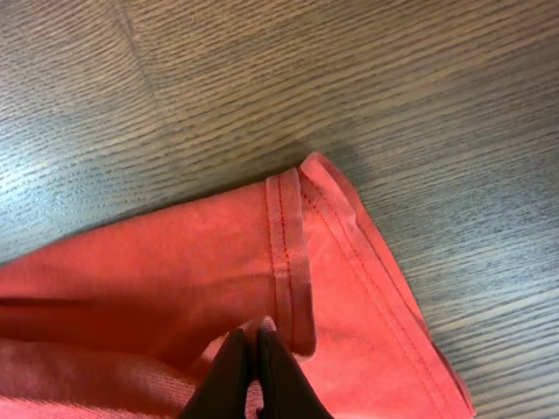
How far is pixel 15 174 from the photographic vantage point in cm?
18.0

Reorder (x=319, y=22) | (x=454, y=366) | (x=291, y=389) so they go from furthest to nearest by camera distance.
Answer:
(x=454, y=366)
(x=319, y=22)
(x=291, y=389)

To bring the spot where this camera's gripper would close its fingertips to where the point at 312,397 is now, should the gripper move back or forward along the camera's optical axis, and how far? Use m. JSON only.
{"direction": "back", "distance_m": 0.033}

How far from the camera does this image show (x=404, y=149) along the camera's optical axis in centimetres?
18.0

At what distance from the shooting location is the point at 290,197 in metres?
0.178

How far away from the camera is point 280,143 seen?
0.586 feet

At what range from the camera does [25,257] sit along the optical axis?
0.191 m

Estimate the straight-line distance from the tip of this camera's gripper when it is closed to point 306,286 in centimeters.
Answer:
9.1

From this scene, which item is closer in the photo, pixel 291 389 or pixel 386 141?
pixel 291 389

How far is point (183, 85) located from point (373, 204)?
10.6cm

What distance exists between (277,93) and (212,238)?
7.5cm

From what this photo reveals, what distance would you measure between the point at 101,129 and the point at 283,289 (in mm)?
116

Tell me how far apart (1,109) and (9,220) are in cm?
5.6

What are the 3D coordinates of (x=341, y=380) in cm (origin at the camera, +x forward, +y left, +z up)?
(20.6, -3.3, -9.2)

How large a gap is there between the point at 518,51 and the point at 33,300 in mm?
265

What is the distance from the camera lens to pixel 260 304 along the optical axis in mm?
188

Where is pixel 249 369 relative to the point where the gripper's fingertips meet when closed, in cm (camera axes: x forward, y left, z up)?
(-1.4, 0.1, 0.0)

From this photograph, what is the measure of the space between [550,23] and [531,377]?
18.2 cm

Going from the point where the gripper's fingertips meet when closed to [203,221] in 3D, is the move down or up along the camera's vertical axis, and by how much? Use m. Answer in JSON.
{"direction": "up", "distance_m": 0.029}

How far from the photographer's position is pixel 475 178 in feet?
0.606

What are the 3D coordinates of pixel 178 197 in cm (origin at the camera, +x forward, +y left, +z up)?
(18.5, 5.0, 0.6)

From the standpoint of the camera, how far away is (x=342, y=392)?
20.8 centimetres

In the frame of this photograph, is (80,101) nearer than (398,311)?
Yes

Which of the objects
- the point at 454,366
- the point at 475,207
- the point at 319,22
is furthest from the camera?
the point at 454,366

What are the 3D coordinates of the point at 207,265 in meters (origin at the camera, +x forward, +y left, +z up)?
(0.187, 0.036, -0.028)

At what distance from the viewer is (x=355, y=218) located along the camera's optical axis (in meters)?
0.183

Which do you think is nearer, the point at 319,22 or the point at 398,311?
the point at 319,22
